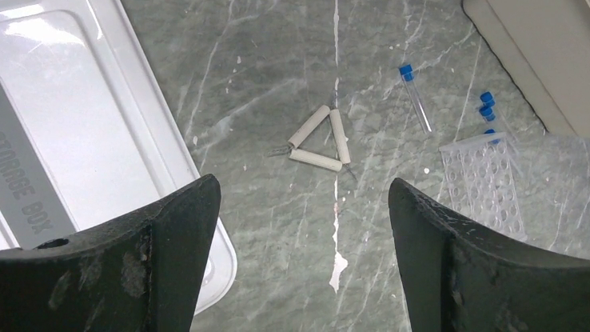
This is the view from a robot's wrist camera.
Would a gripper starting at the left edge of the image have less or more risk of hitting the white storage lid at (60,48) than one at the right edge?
more
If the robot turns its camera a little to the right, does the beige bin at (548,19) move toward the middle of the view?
yes
